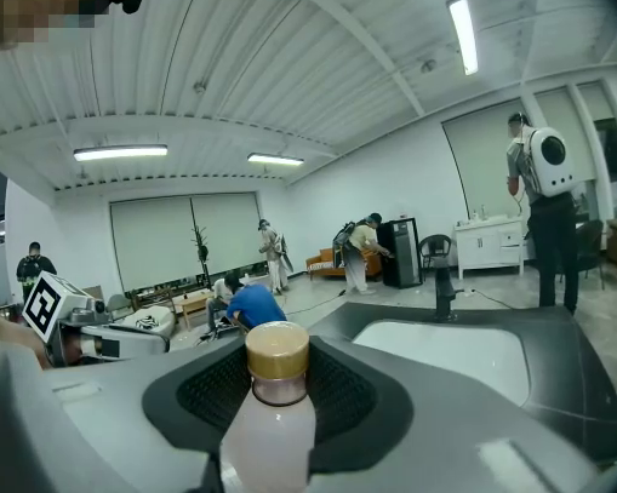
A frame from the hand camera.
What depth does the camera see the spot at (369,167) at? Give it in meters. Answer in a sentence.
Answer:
I'd estimate 3.59m.
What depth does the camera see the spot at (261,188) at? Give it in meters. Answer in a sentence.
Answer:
I'd estimate 4.69m.
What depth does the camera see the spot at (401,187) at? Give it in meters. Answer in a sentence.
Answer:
I'd estimate 3.23m.
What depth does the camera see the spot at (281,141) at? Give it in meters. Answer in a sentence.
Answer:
I'd estimate 2.77m.
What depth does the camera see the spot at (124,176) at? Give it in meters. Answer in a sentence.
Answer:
I'd estimate 2.25m.
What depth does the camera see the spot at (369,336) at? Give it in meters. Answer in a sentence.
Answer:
I'd estimate 0.52m.
